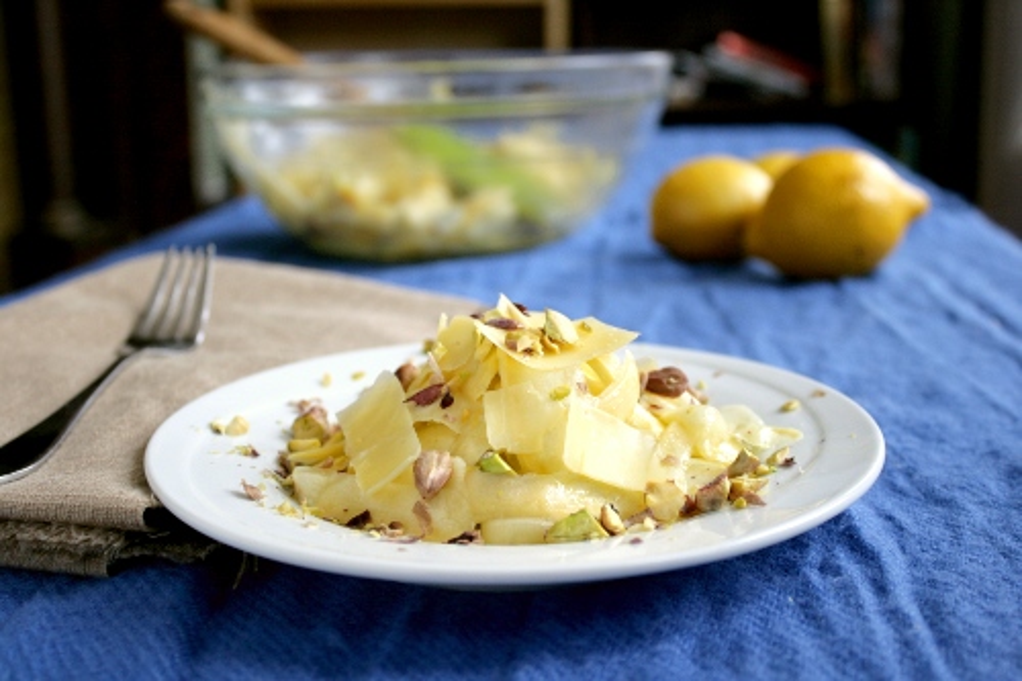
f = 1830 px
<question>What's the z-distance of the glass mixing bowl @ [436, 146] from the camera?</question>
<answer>99.3 cm</answer>
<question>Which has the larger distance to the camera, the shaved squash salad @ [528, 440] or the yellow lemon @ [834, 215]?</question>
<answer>The yellow lemon</answer>
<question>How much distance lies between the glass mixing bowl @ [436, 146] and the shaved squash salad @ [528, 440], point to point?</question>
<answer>50.1 cm</answer>
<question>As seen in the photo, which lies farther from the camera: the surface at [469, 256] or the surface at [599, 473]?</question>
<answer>The surface at [469, 256]</answer>
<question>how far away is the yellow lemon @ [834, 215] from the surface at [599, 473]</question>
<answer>41.7 cm</answer>
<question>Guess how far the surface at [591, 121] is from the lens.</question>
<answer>104.4 cm</answer>
